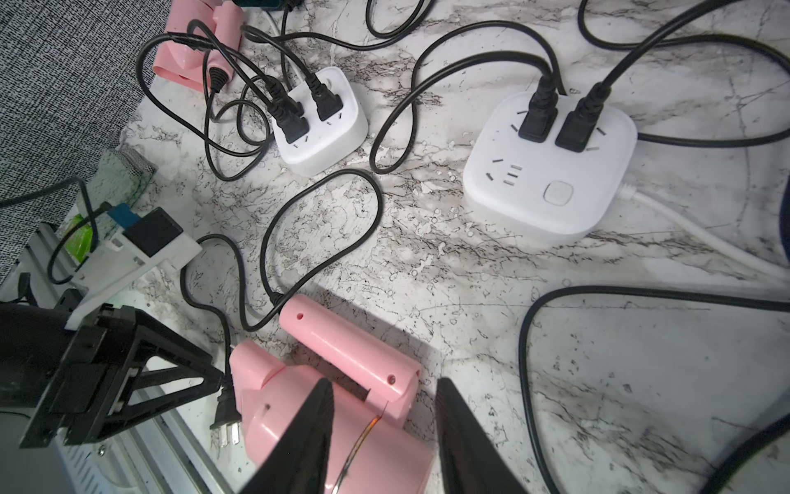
**Across the image, toward the black plug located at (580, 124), which way does the white socket block located at (335, 136) need to go? Left or right?**
right

**What depth direction, closer to the camera or farther from it, takes the pink blow dryer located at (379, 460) to the white socket block located at (335, 136)?**
farther

**right or left: where does the pink blow dryer have to go to get to the black plug?**
right

**For the gripper to reach the black plug, is the correct image-space direction down or up?**
up

**Which vertical direction in the frame gets the pink blow dryer over to the white socket block located at (335, 136)?**
up

**If a person carried the black plug to the white socket block located at (335, 136), would they be moving it farther from the camera or closer to the camera?**
farther

